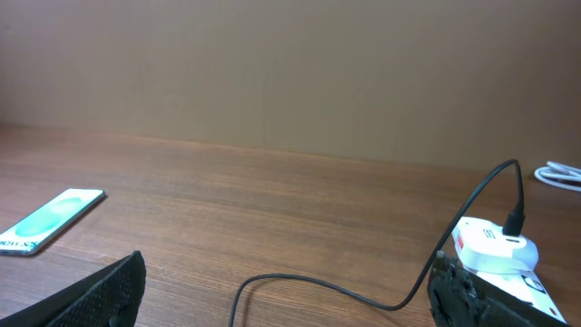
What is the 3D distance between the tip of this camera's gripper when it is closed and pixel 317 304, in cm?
23.1

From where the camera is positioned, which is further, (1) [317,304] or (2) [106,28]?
(2) [106,28]

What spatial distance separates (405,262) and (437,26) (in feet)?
1.27

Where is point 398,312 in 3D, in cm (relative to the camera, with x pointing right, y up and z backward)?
(11.0, -14.8, -29.0)

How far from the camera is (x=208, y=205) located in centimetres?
45.6

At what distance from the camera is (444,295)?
0.09 m

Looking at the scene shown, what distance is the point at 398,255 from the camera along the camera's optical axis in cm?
36.1

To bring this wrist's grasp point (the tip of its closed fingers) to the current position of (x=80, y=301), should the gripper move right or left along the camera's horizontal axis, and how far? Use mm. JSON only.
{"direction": "left", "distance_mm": 47}

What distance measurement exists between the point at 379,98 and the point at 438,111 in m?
0.11

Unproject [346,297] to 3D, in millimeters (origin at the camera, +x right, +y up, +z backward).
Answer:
(61, -140, -305)

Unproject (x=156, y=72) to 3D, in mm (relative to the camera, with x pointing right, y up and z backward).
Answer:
(-289, 200, -646)

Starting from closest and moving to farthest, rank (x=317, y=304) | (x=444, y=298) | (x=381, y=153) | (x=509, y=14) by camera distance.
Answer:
(x=444, y=298) < (x=317, y=304) < (x=509, y=14) < (x=381, y=153)

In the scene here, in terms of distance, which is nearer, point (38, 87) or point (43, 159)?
point (43, 159)

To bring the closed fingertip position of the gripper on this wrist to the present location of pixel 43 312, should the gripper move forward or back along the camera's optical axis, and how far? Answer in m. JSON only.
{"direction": "back", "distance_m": 0.036}

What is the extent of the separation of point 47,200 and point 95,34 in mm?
388

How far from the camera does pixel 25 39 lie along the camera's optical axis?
2.269ft

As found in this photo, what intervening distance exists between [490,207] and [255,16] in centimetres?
52.0

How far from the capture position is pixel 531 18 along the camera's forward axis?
1.492 feet

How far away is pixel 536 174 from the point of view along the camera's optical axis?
52.9 centimetres

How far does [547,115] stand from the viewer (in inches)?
19.87

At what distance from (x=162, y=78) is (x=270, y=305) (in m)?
0.55

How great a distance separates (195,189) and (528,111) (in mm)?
592

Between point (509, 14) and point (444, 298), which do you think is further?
point (509, 14)

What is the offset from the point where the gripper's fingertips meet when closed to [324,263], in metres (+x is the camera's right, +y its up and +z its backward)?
(0.044, -0.084, -0.252)

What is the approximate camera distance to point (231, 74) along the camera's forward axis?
607mm

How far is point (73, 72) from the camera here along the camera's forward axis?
0.70 metres

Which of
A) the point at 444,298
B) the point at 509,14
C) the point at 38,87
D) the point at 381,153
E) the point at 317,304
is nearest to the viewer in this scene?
the point at 444,298
